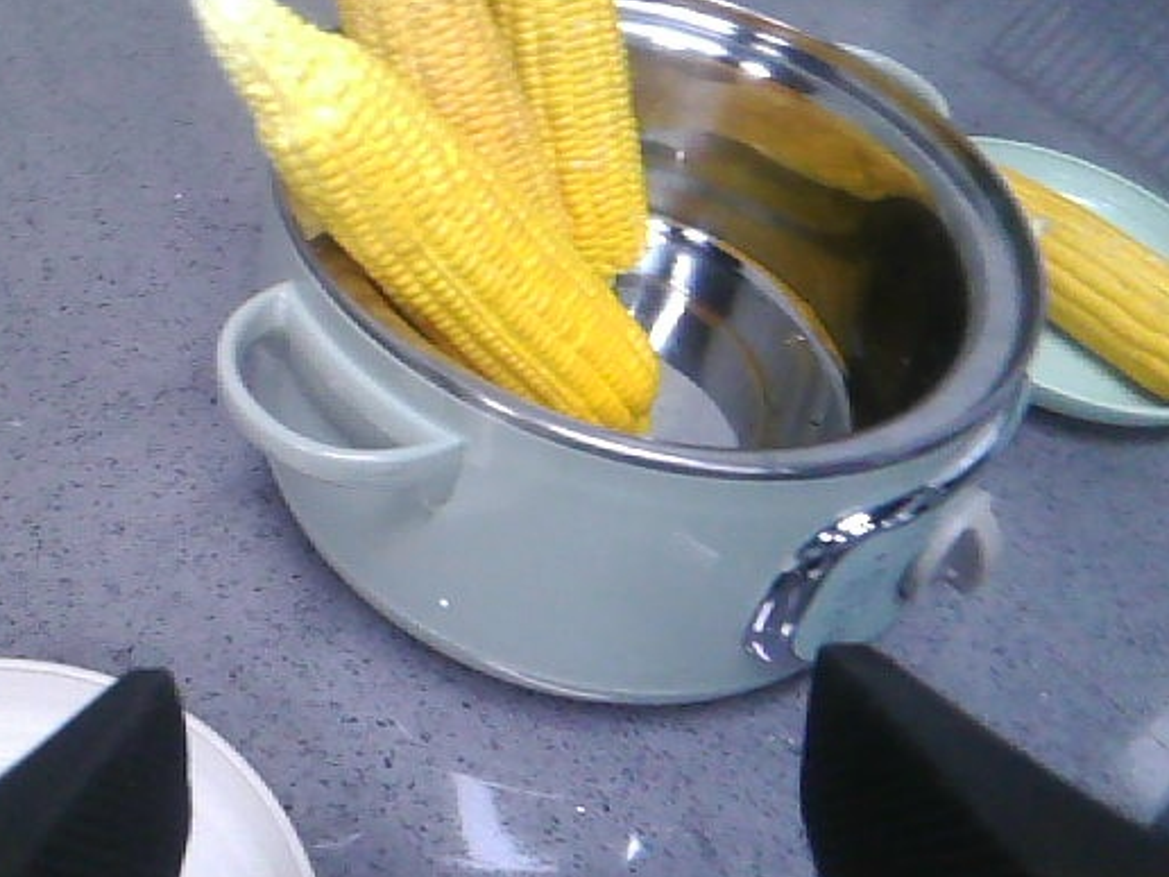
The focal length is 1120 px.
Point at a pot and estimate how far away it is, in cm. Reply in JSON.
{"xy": [832, 291], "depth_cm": 42.7}
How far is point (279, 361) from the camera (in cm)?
31.9
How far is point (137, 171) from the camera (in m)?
0.527
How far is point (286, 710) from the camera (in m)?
0.361
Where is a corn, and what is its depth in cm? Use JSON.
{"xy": [440, 230], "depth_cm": 29.7}
